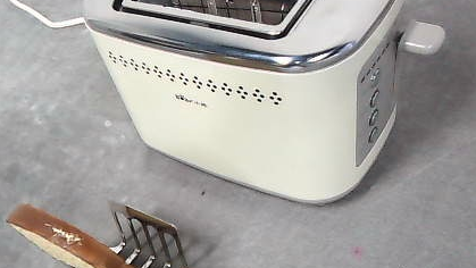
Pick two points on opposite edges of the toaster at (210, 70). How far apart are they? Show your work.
Actual span ≈ 23.8 cm
Edges: (108, 70), (394, 70)
Span in pixels = 394 - 108 = 286 px
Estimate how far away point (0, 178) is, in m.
0.615
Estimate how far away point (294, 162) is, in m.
0.417
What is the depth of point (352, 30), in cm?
33.4
